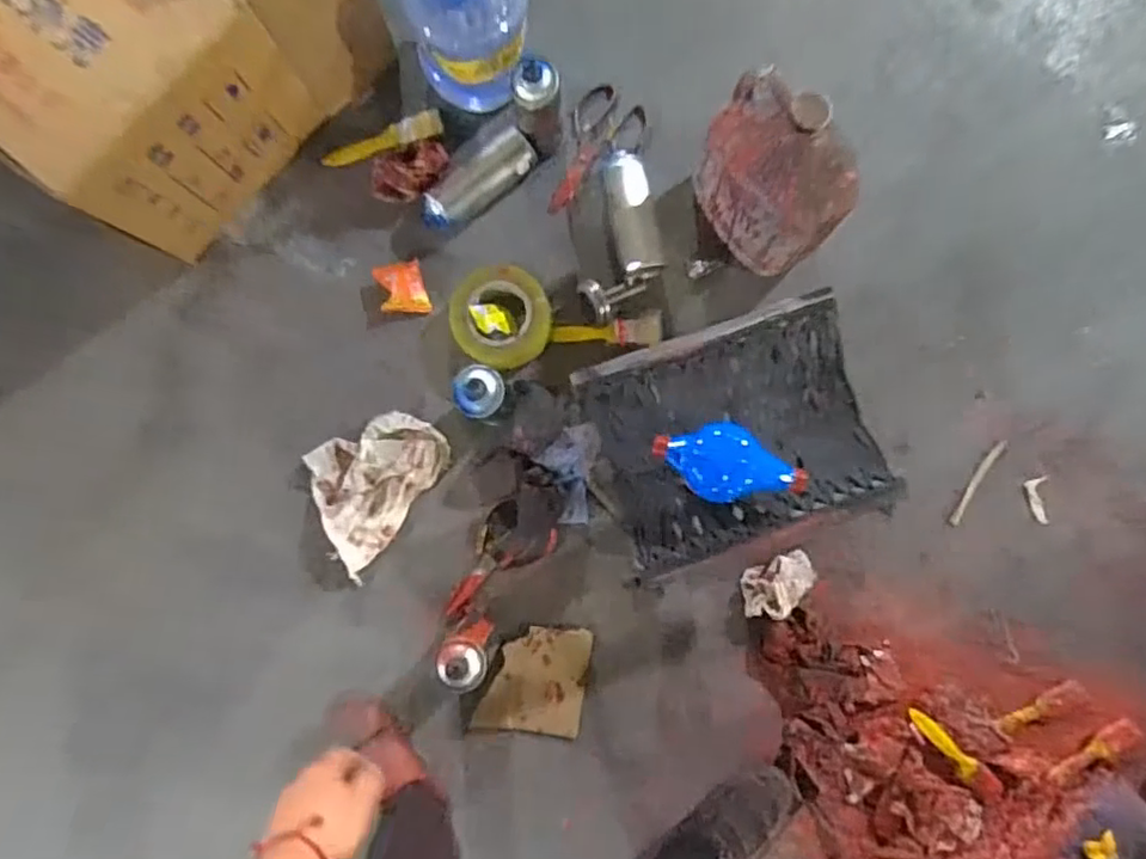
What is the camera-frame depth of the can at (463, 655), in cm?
97.2
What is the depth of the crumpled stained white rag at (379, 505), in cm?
105.4
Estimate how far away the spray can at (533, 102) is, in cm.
100.3
